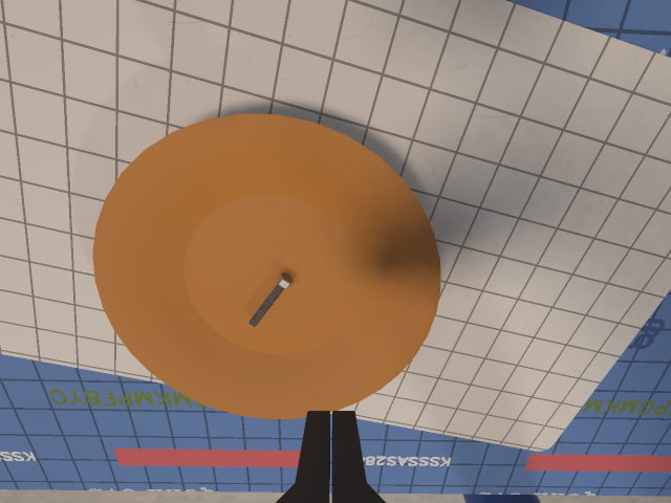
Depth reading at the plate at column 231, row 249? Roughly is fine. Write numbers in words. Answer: Twenty-one centimetres.
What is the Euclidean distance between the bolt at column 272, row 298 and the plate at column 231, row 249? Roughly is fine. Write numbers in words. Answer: Four centimetres.
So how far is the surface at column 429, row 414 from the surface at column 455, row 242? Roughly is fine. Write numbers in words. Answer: Fifteen centimetres.
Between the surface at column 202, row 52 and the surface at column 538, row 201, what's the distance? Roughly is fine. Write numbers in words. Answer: Twenty-one centimetres.
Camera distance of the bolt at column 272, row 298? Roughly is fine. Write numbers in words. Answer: Twenty-one centimetres.
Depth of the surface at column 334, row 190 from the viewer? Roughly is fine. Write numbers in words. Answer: Nineteen centimetres.
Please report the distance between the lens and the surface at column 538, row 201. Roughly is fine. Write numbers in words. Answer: Twenty centimetres.
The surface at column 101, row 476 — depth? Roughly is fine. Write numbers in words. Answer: Thirty centimetres.
